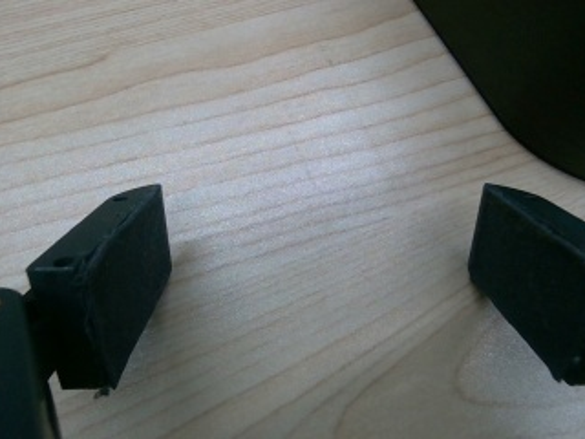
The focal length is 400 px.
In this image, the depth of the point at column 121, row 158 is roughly 4.5 inches.
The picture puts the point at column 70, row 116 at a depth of 4.8 inches.
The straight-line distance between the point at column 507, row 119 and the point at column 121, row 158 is 4.5 inches.
